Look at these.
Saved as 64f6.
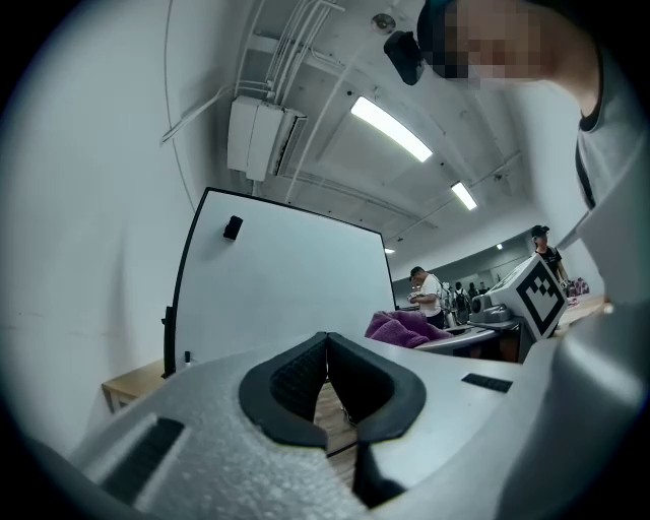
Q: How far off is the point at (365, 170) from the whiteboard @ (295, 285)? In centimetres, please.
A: About 259.7 cm apart.
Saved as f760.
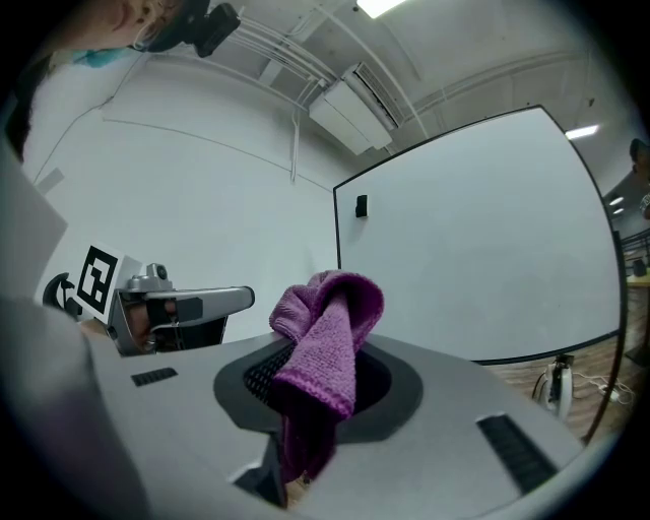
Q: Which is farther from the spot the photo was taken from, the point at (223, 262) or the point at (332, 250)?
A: It's the point at (332, 250).
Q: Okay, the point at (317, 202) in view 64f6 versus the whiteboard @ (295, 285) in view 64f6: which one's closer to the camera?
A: Should be the whiteboard @ (295, 285) in view 64f6.
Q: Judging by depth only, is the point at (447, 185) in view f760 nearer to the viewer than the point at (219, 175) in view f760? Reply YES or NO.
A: YES
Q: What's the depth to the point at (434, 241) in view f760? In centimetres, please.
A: About 47.5 cm.
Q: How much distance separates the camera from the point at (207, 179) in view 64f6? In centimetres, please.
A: Estimated at 148.4 cm.
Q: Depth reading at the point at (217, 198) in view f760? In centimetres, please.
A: Somewhere near 80.3 cm.
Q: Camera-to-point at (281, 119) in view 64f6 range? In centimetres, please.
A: Looks like 116.4 cm.
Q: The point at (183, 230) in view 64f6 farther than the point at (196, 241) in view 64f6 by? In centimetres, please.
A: It's 60.3 cm farther away.
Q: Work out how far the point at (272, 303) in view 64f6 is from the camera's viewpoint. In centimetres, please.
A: I'd estimate 58.8 cm.
